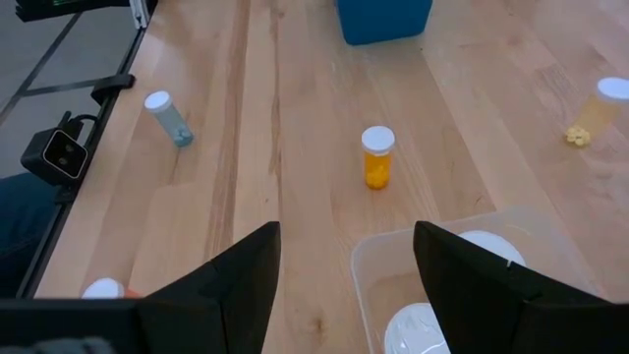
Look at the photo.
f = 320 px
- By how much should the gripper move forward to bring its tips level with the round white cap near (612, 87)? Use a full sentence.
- The axial distance from the jaws to the round white cap near (612, 87) is 16.6 centimetres.
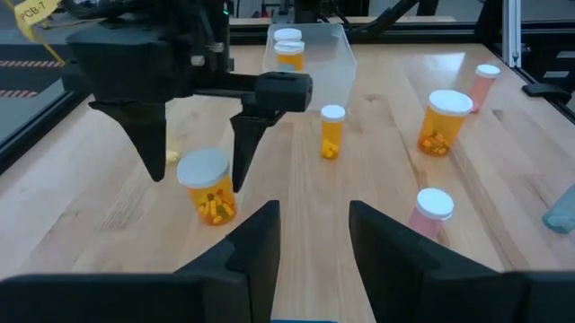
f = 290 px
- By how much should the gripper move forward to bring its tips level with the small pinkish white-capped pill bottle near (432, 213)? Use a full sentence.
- The axial distance from the jaws to the small pinkish white-capped pill bottle near (432, 213) is 9.2 centimetres.
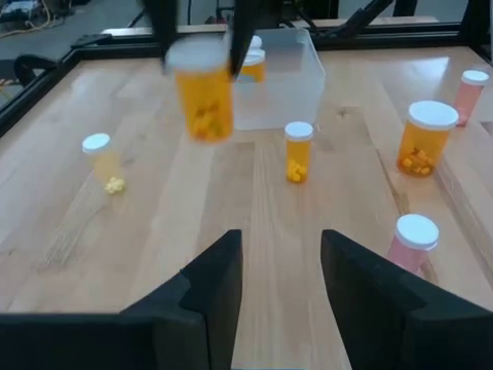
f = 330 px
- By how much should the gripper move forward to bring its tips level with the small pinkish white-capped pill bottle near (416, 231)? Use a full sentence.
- The axial distance from the jaws to the small pinkish white-capped pill bottle near (416, 231) is 9.9 centimetres.
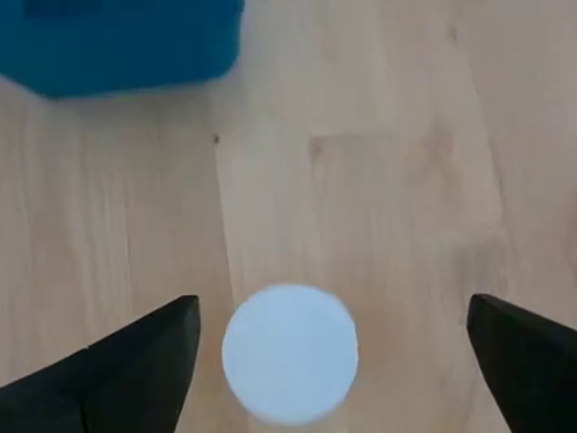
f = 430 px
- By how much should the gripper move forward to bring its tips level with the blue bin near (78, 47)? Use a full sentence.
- The axial distance from the jaws to the blue bin near (78, 47) is 8.5 centimetres.
